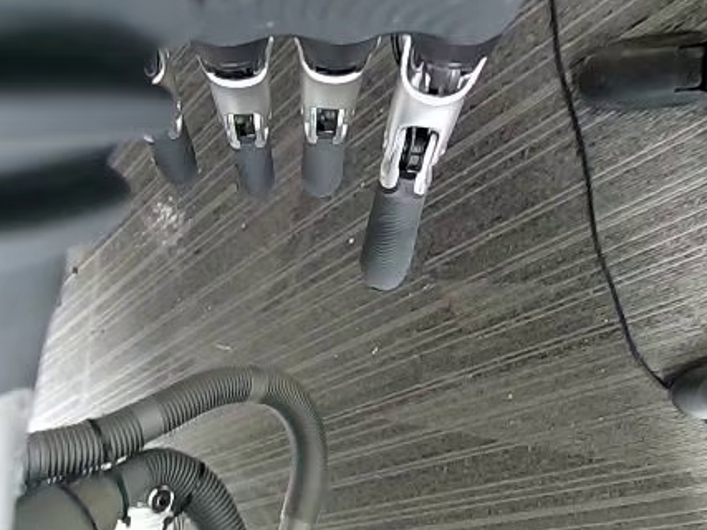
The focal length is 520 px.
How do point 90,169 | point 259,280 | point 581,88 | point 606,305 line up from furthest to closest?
point 259,280
point 606,305
point 581,88
point 90,169

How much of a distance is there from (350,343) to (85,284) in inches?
22.71

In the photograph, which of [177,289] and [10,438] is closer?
[10,438]

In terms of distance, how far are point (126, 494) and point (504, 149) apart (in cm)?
51.3

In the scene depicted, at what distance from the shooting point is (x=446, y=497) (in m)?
0.821

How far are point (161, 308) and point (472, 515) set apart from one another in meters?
0.611

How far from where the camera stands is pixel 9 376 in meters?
0.055

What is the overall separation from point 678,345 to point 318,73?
2.005 feet

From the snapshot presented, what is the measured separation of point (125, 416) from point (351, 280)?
0.401 m

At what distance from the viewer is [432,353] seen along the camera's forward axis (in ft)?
2.433

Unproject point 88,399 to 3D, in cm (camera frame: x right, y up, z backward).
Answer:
(-60.1, -30.9, -112.0)

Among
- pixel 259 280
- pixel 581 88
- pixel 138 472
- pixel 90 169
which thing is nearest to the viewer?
pixel 90 169

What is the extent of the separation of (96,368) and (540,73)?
991 millimetres

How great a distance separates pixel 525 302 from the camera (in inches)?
26.34

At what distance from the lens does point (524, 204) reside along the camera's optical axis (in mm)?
629

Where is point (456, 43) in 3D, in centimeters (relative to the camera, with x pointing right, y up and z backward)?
(1.9, 4.2, -10.2)

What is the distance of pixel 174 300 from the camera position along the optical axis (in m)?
0.903

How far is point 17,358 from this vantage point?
56mm

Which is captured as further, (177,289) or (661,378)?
(177,289)

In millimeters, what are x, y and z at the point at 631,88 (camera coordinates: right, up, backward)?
(259, 167, -535)

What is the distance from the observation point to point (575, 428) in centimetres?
70.2

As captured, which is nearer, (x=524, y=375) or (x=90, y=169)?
(x=90, y=169)

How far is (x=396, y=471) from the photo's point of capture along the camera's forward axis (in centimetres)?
84.0
